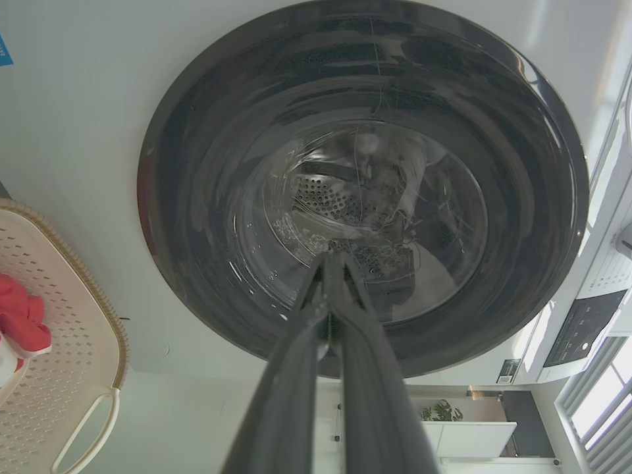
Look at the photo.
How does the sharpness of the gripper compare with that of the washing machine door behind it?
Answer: The gripper is blurrier
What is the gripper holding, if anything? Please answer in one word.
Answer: Nothing
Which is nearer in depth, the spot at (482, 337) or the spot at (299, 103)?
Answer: spot at (299, 103)
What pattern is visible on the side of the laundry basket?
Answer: Rows of small holes
